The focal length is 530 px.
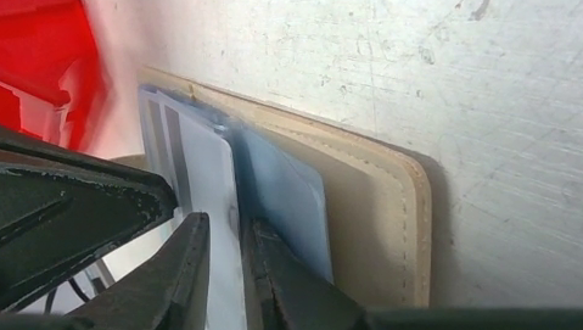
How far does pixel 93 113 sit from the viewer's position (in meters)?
0.31

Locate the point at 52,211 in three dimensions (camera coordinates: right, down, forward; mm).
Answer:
(-84, 16, 177)

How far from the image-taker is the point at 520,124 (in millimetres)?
75

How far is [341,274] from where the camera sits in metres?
0.12

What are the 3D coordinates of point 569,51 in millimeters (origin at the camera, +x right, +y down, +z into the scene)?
(33, -14, 66)

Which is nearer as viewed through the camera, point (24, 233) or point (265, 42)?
point (265, 42)

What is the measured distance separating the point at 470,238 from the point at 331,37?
0.04m

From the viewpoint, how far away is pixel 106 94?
11.34 inches

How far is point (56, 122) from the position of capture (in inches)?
11.27

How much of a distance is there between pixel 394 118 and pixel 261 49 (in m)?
0.05

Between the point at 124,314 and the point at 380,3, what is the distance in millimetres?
64

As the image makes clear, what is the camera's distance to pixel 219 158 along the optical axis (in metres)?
0.15

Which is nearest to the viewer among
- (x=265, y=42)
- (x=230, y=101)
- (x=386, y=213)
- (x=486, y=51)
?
(x=486, y=51)

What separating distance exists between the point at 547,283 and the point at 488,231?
0.01 meters

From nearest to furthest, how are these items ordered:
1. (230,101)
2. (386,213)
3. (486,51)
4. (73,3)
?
(486,51)
(386,213)
(230,101)
(73,3)

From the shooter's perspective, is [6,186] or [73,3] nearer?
[6,186]

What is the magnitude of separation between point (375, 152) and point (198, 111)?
0.263ft

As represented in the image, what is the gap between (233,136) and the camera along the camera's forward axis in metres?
0.15

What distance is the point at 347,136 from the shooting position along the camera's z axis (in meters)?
0.10

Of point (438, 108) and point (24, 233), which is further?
point (24, 233)

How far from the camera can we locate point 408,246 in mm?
98

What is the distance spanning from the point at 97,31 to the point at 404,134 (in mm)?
218

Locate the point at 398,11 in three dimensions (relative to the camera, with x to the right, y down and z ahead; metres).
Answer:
(0.017, -0.025, 0.088)
